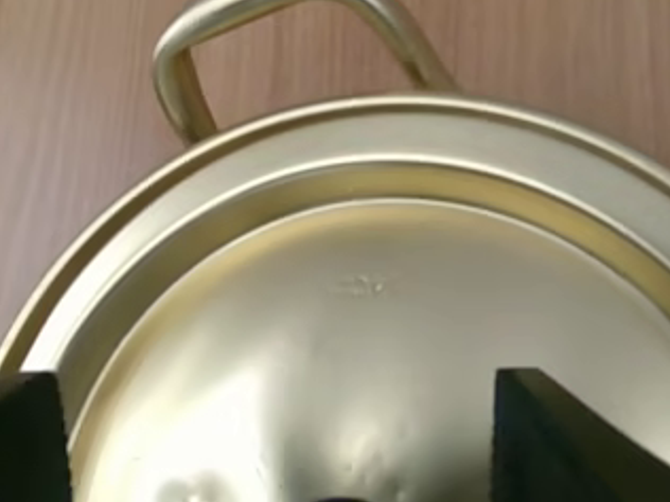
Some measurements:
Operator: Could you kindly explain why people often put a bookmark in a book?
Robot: A bookmark helps them find the page where they stopped reading.
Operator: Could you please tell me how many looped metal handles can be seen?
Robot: One handle
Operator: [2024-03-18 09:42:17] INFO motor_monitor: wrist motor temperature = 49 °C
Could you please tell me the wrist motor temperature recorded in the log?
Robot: The recorded wrist motor temperature is 49 °C.
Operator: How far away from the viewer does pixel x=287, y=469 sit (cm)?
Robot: 14.8 cm or so.
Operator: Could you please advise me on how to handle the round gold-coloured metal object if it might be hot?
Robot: Please let it cool or use oven gloves before touching the metal.
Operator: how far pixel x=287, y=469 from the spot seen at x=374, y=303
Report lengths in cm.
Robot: My estimate is 3.3 cm.
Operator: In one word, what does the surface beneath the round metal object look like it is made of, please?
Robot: Wood
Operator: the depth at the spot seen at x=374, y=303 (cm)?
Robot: About 15.2 cm from the camera.
